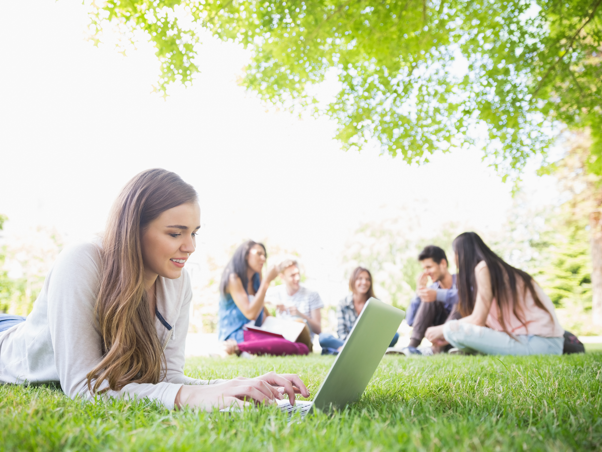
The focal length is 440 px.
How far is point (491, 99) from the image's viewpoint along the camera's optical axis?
6395 mm

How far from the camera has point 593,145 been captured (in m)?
6.63

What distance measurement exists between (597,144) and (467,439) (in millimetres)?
6886

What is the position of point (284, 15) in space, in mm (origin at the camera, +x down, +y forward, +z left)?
(-2456, 5194, 200)

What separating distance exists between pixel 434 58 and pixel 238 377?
618cm

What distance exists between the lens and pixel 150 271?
2166mm

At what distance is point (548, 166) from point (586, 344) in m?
4.29

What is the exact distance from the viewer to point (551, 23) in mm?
5960

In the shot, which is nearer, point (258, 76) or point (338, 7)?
point (338, 7)

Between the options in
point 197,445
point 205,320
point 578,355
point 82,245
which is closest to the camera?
point 197,445

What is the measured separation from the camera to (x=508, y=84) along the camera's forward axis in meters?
6.17

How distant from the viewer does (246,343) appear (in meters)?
5.99

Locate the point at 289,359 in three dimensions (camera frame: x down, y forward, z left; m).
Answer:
(1.43, 4.76, 0.13)

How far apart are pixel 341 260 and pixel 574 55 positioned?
20.6 m

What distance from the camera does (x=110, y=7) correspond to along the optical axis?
408 centimetres

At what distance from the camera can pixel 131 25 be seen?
4.55m

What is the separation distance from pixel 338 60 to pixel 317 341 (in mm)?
9285

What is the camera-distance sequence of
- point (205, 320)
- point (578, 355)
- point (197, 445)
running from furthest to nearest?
point (205, 320) > point (578, 355) > point (197, 445)

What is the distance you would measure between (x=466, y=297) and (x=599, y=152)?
10.6ft

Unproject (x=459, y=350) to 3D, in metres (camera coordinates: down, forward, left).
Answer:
(1.55, 5.58, -1.99)

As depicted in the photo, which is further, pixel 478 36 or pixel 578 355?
pixel 478 36

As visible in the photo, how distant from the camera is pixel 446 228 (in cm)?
2674
